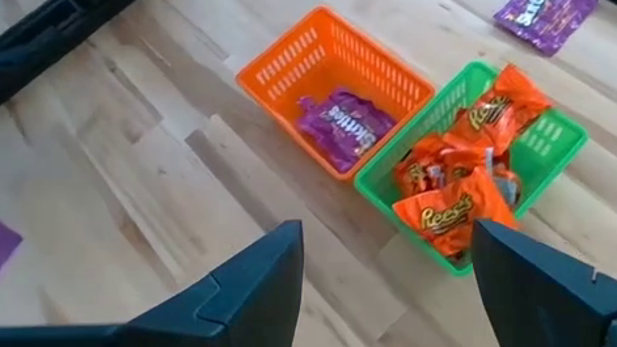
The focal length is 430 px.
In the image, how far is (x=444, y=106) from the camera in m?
0.352

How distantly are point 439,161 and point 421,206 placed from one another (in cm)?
4.6

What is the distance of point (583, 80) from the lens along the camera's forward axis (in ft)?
1.226

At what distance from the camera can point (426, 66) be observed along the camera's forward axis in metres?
0.423

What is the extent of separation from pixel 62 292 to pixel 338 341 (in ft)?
0.894

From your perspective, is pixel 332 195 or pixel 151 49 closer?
pixel 332 195

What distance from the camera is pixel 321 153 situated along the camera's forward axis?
41.0 cm

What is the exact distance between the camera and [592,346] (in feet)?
0.190

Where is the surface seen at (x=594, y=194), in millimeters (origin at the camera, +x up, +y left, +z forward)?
(-18, -243, 336)

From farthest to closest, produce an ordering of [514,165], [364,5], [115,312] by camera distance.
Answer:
1. [364,5]
2. [115,312]
3. [514,165]

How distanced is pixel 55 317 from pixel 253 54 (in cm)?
32.5

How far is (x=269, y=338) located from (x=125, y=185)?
425 mm

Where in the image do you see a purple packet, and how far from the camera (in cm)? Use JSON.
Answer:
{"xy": [346, 122], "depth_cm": 39.9}

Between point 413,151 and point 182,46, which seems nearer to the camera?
point 413,151

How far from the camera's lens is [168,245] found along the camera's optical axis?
424 millimetres

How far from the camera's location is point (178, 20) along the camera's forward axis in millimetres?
535

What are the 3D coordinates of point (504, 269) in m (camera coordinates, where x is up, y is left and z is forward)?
(-0.020, -0.041, 0.084)

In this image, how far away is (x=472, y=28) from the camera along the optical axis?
0.426 m
